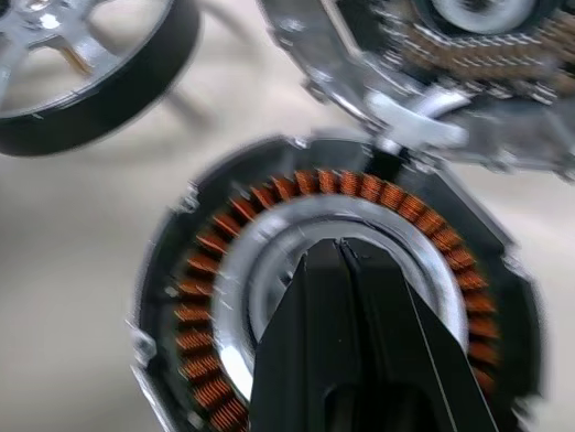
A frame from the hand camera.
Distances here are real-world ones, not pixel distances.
est. distance the spot at (561, 17) to the spot at (490, 268) = 6 centimetres
the spot at (210, 231) range from camera = 11 centimetres
camera-to-spot at (561, 17) distance = 7 centimetres
